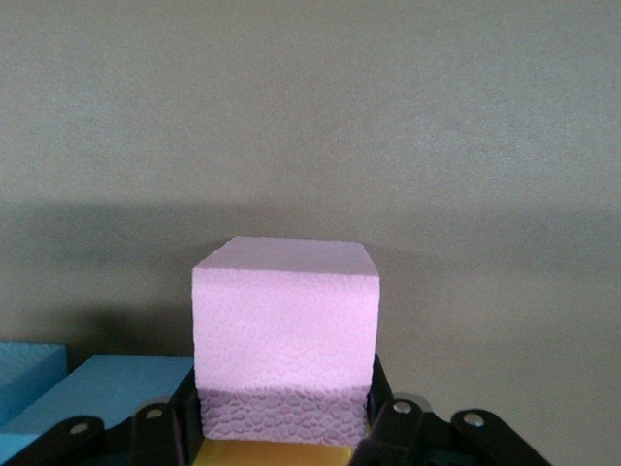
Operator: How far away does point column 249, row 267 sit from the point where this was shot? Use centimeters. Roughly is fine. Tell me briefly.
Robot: Somewhere near 12 cm.
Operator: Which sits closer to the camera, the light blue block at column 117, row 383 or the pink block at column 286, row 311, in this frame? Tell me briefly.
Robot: Closer: the pink block
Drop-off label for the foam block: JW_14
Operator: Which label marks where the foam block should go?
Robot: JW_14
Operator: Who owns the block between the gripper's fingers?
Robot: The photo doesn't show who owns it.
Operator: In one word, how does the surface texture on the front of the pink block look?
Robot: Bumpy
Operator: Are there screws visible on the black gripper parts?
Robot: Yes, there are.
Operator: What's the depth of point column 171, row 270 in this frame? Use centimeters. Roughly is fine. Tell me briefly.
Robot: 18 cm, roughly.
